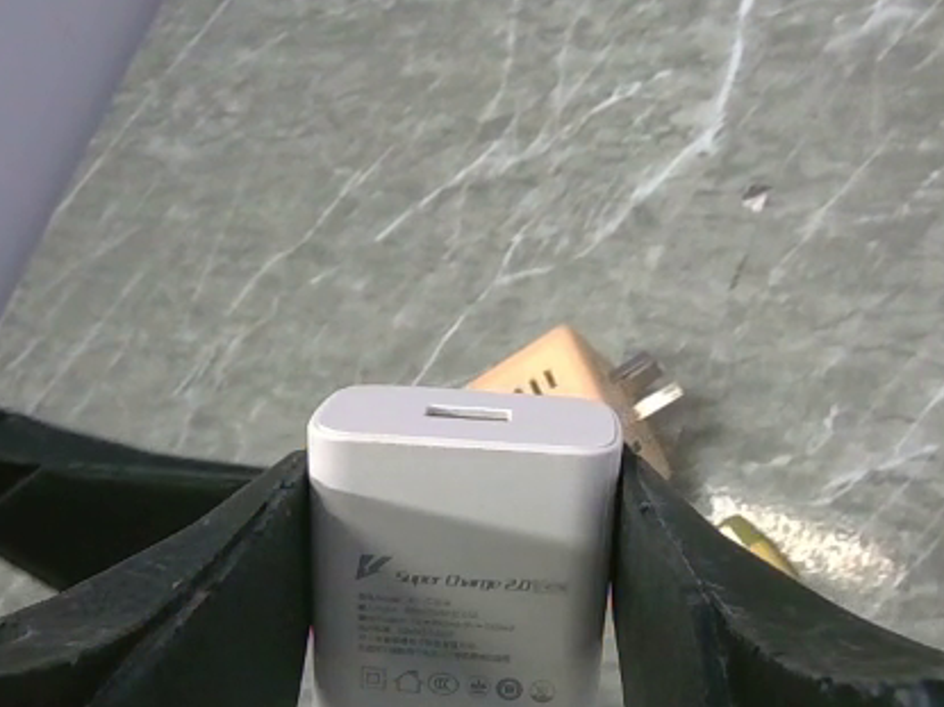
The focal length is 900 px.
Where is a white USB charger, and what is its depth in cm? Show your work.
Location: (460, 505)
Edges: (314, 577), (604, 599)
Span in the image = √((604 - 314)² + (599 - 577)²) = 291 px
Real span ≈ 4.4 cm
Distance = focal length · real span / span in the image = 900 · 4.4 / 291 = 13.6 cm
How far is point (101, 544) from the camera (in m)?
0.191
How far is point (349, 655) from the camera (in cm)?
13.7
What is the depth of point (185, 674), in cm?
8.8
